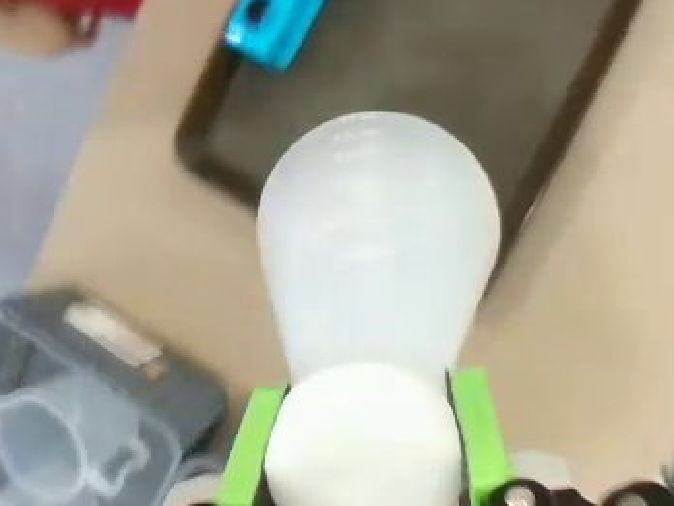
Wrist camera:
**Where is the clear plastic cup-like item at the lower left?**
In the grey container

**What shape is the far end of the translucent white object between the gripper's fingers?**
It is wide and rounded.

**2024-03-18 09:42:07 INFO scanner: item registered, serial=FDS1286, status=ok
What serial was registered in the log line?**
FDS1286

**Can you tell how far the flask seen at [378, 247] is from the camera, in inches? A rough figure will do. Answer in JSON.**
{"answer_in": 7}

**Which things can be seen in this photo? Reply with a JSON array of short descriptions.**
["translucent white vessel with a white end", "green gripper fingers", "dark-rimmed tray", "bright blue object", "grey container", "clear plastic cup-like item", "red object", "beige surface"]

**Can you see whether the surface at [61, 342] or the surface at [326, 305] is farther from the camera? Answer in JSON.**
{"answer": "surface at [61, 342]"}

